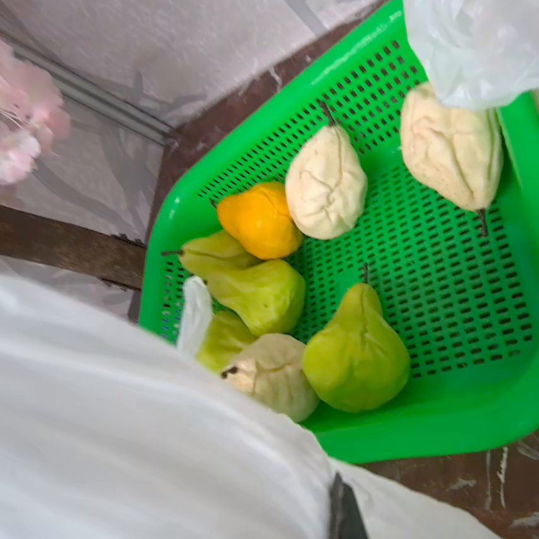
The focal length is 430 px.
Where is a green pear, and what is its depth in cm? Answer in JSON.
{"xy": [357, 356], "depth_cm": 28.2}
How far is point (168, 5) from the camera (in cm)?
53.9
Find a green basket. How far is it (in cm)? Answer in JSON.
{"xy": [491, 304], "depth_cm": 28.7}
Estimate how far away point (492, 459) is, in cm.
26.6
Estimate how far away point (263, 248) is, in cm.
38.8
